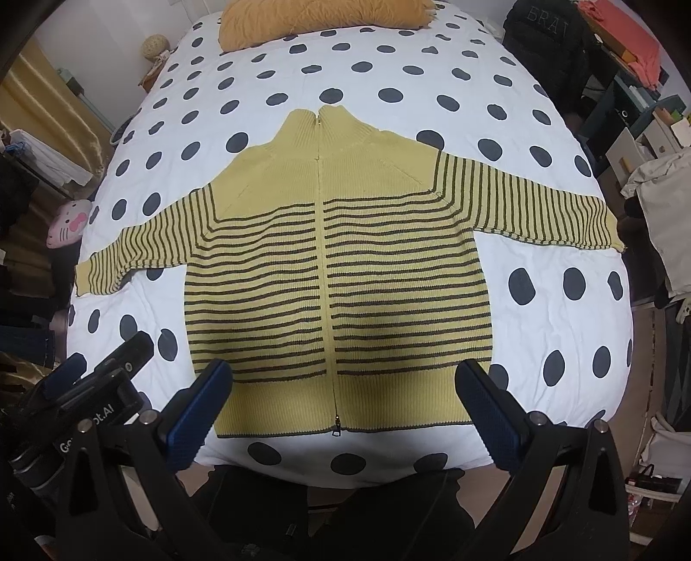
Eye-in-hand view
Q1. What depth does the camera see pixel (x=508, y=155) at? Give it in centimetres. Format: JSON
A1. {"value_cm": 47.9}

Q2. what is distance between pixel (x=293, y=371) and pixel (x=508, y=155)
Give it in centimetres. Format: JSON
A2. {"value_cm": 65.3}

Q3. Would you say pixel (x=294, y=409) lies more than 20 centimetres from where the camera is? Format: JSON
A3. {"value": true}

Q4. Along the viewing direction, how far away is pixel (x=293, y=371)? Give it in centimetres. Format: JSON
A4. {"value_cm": 40.4}

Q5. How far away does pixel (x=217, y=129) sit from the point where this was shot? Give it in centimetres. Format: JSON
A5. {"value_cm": 58.5}

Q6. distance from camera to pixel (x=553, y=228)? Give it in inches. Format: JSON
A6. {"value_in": 16.2}

